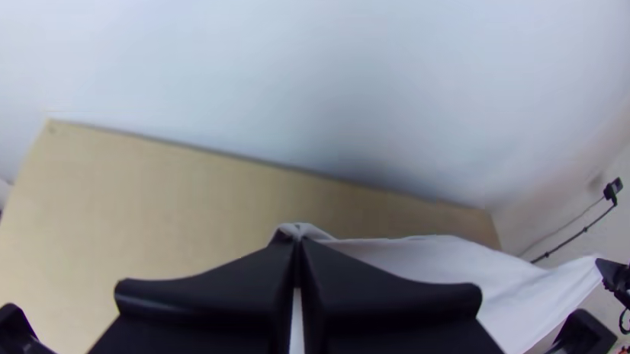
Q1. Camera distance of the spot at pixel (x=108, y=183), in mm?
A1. 293

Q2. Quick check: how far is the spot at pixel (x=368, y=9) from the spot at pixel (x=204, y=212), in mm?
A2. 345

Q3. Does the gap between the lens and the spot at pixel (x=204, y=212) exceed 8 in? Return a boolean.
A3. True

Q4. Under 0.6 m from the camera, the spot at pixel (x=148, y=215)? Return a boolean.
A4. True

